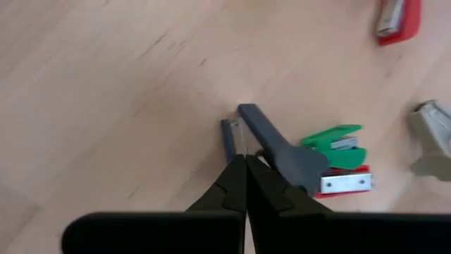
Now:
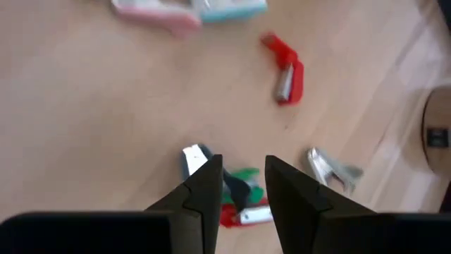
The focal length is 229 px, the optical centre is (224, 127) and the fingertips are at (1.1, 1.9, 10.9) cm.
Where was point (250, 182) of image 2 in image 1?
[341, 143]
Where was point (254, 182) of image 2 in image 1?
[350, 140]
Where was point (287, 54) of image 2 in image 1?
out of view
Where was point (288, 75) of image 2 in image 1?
[397, 1]
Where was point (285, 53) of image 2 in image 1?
out of view
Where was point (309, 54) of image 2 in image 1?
out of view
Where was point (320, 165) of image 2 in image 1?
[438, 124]
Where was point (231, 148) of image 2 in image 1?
[312, 104]
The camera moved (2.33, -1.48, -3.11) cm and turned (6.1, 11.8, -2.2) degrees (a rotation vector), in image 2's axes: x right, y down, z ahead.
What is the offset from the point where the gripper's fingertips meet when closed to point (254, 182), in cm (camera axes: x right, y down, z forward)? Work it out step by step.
In image 1: (350, 140)
Lens distortion: small
With the camera's turn undone = (350, 140) rotated by (-6.1, -11.8, 2.2) degrees = (294, 166)
Shift in x = 294 - 254 = 40 px
Pixels from centre = 294 - 224 = 70 px
Depth = (focal length × move right - pixels from centre × move ahead) / shift = (229 × 2.33 - 70 × (-3.11)) / 40 = (533.57 - (-217.7)) / 40 = 751.27 / 40 = 18.8 cm
Right of the camera = (x - centre x) × depth / focal length = (254 - 224) × 18.8 / 229 = 2.5 cm
Down from the camera = (y - centre y) × depth / focal length = (182 - 127) × 18.8 / 229 = 4.5 cm
From the fingertips = (right, down, depth) - fingertips = (2.5, 4.5, 18.8) - (1.1, 1.9, 10.9) = (1.4, 2.6, 7.9) cm
Between the fingers? no
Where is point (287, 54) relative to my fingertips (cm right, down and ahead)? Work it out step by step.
In image 1: out of view, so can't triangulate
Depth ≈ 19.5 cm
Right of the camera = (x - centre x) × depth / focal length = (287 - 224) × 19.5 / 229 = 5.4 cm
Down from the camera = (y - centre y) × depth / focal length = (54 - 127) × 19.5 / 229 = -6.2 cm
From the fingertips = (right, down, depth) - fingertips = (5.4, -6.2, 19.5) - (1.1, 1.9, 10.9) = (4.3, -8.1, 8.6) cm
Between the fingers? no
